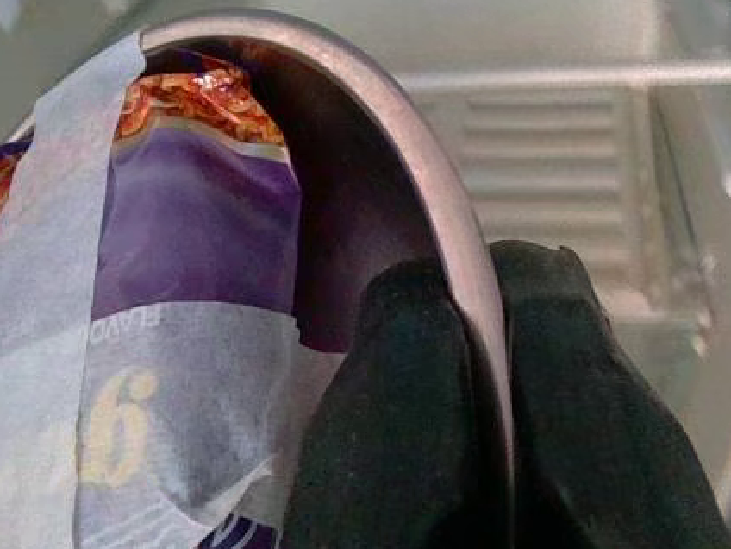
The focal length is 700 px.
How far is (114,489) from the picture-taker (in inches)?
3.64

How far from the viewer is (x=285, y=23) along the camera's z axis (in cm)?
11.9

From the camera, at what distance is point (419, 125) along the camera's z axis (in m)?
0.095

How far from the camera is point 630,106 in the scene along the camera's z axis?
0.503 metres

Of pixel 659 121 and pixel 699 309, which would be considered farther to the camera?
pixel 659 121

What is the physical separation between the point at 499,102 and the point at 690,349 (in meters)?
0.242

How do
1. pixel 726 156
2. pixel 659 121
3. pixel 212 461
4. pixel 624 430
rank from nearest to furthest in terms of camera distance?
1. pixel 624 430
2. pixel 212 461
3. pixel 726 156
4. pixel 659 121

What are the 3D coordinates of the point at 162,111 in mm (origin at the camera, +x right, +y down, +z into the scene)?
(-33, -27, 116)

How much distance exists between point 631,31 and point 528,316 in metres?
0.516

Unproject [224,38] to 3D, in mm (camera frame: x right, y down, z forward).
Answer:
(-25, -42, 125)

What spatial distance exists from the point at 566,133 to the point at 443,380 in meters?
0.464

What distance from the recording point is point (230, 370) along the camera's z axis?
9.7 cm

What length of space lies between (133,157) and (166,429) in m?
0.046

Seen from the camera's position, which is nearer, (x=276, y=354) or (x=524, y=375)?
(x=524, y=375)

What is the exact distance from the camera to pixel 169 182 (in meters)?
0.109

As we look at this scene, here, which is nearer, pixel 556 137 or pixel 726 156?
pixel 726 156

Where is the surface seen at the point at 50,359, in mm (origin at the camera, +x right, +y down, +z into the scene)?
(-46, 12, 107)

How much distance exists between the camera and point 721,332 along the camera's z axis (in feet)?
1.229

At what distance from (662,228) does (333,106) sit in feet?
1.166

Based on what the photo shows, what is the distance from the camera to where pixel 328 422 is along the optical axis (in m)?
0.068

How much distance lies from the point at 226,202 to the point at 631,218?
37.2 centimetres

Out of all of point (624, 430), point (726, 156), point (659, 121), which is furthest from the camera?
point (659, 121)

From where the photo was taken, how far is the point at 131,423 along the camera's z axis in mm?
94
